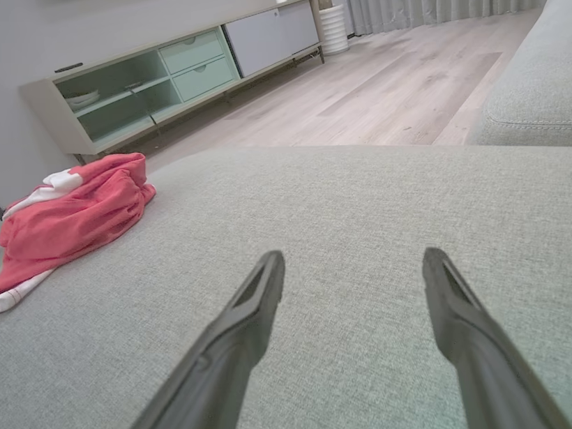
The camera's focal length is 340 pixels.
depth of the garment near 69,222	0.341 m
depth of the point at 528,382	0.054 m
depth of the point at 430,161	0.298 m
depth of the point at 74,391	0.212 m
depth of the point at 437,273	0.086 m
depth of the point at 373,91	1.846 m
